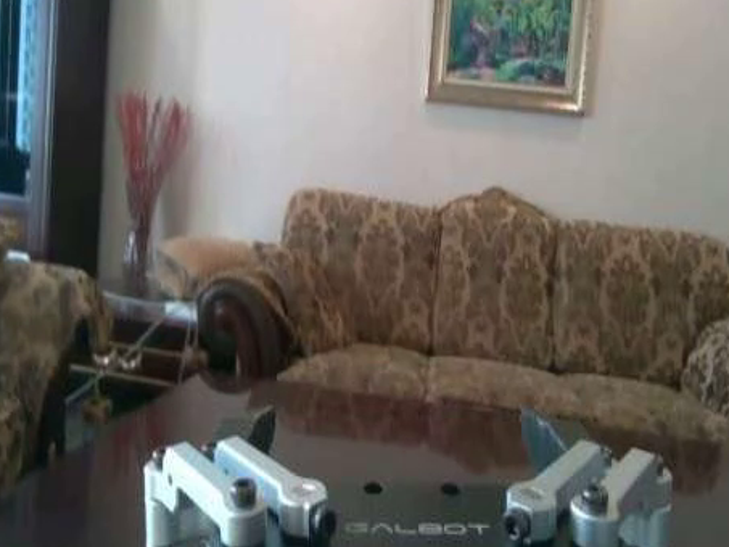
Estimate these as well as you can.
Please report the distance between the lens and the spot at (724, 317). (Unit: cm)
225.5 cm.
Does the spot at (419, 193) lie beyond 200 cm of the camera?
Yep.
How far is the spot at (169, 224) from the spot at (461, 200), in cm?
161.6 cm.
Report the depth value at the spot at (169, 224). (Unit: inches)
116.2 in.
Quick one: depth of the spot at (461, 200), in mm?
2575 mm.
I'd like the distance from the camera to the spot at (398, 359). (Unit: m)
2.153 m.
